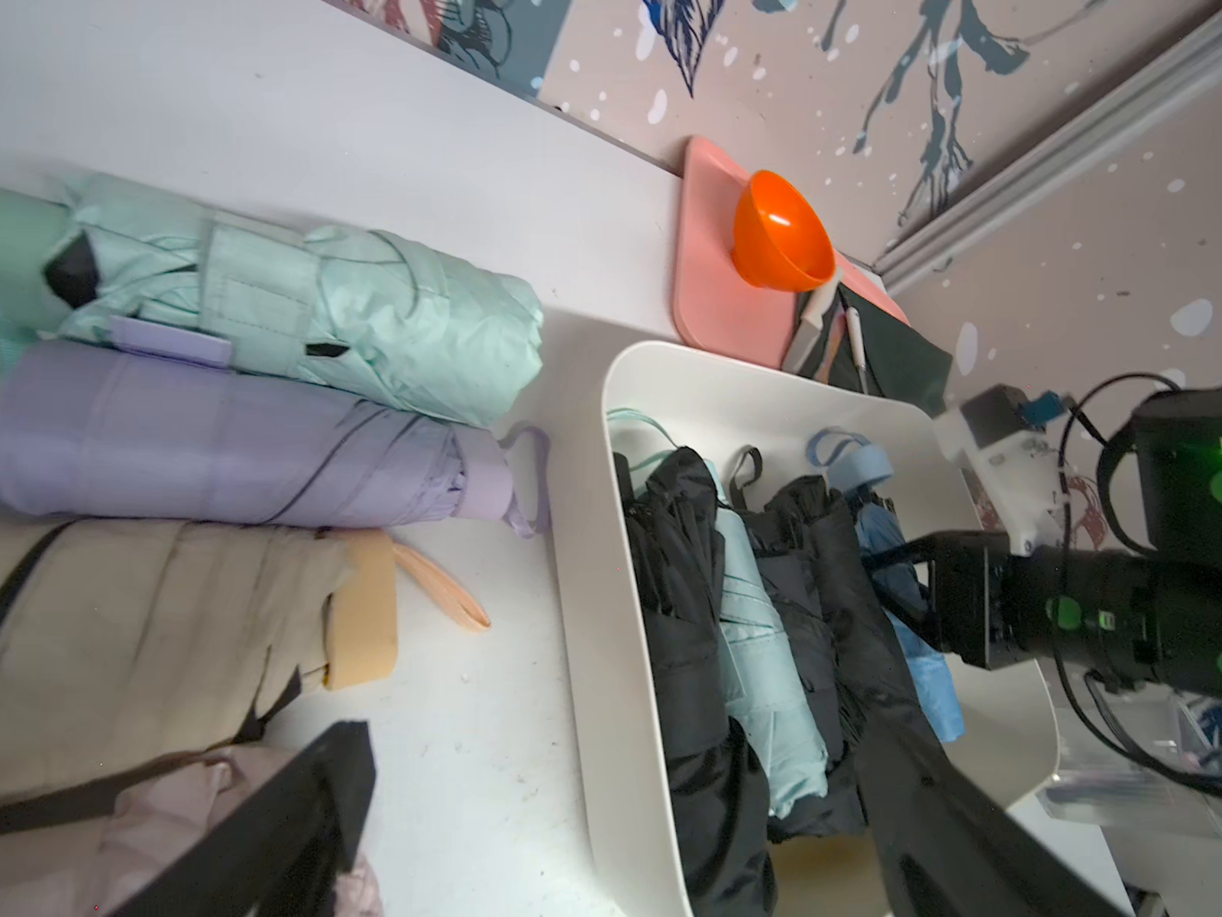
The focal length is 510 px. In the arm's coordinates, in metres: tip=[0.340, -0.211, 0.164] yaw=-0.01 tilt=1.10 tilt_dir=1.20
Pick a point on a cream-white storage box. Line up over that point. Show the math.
Cream-white storage box: at (593, 636)
Where the gripper would land: (400, 748)
Gap right in the image ≈ 0.064 m
Gap up in the image ≈ 0.041 m
Image right, in the arm's axes = (cos(yaw), sin(yaw)) = (cos(-0.01), sin(-0.01)) = (1.000, -0.010)
Image up, in the arm's axes = (-sin(yaw), cos(yaw)) = (0.010, 1.000)
Move = gap right × image right + gap up × image up = 0.064 × (1.000, -0.010) + 0.041 × (0.010, 1.000) = (0.064, 0.040) m
Goal = tip + move = (0.340, -0.211) + (0.064, 0.040) = (0.404, -0.171) m
Length of the move = √(0.064² + 0.040²) = 0.075 m
Lined up already (within 0.02 m)? 0.075 ≥ 0.02, so no
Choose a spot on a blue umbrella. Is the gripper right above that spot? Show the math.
Blue umbrella: at (926, 684)
Where the gripper would land: (400, 748)
Gap right in the image ≈ 0.291 m
Gap up in the image ≈ 0.034 m
Image right, in the arm's axes = (cos(yaw), sin(yaw)) = (cos(-0.01), sin(-0.01)) = (1.000, -0.010)
Image up, in the arm's axes = (-sin(yaw), cos(yaw)) = (0.010, 1.000)
Move = gap right × image right + gap up × image up = 0.291 × (1.000, -0.010) + 0.034 × (0.010, 1.000) = (0.291, 0.031) m
Goal = tip + move = (0.340, -0.211) + (0.291, 0.031) = (0.631, -0.180) m
Length of the move = √(0.291² + 0.031²) = 0.293 m
Lined up (within 0.02 m)? 0.293 ≥ 0.02, so no
